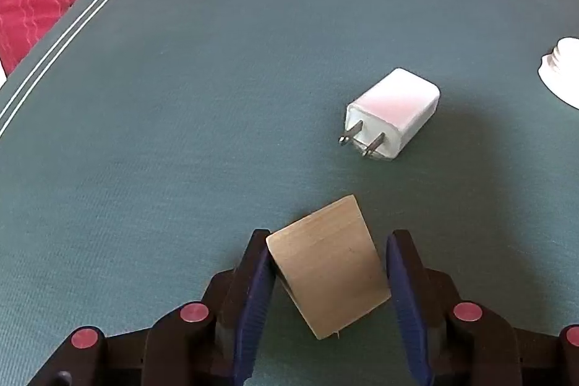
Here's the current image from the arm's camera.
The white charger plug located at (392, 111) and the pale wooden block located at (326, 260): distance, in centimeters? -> around 9.0 cm
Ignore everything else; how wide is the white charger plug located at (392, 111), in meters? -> around 0.031 m
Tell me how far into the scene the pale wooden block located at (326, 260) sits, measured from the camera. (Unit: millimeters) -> around 107 mm
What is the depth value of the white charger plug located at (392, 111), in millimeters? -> around 177 mm
